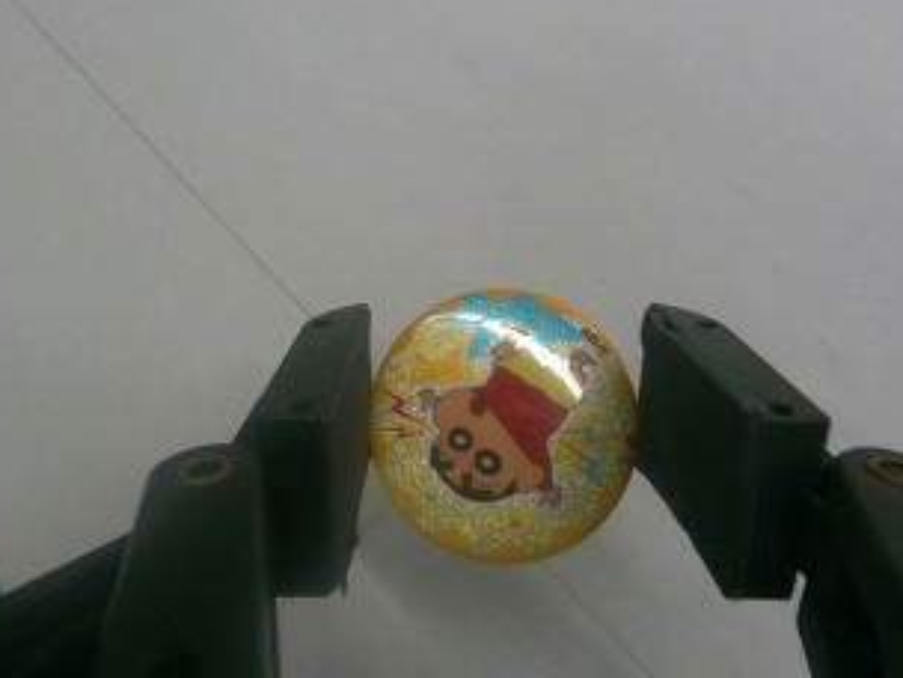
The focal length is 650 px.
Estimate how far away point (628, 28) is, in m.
0.199
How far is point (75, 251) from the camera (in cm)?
17.1
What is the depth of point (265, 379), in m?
0.156
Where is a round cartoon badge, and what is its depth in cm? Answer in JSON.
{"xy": [500, 391], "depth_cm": 8.4}
